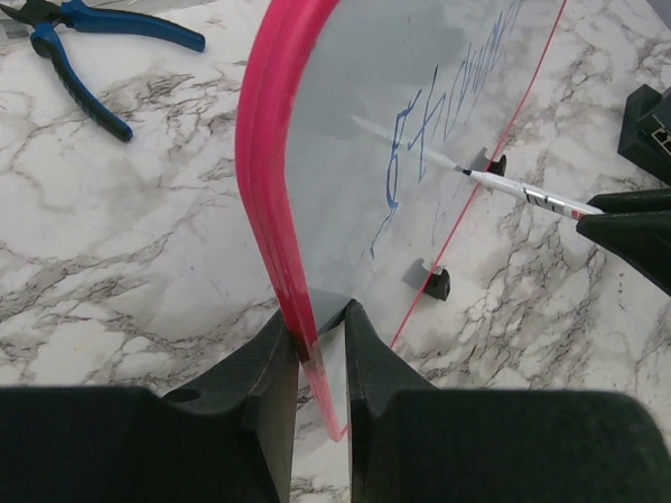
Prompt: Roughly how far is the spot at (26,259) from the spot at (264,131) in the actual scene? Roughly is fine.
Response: approximately 32 cm

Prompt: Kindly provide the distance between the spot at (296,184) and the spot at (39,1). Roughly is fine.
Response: approximately 40 cm

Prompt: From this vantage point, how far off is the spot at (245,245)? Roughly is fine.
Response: approximately 35 cm

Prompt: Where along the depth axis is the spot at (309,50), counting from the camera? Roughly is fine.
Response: approximately 6 cm

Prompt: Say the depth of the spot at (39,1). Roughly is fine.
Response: approximately 35 cm

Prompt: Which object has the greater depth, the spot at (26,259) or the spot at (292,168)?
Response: the spot at (26,259)

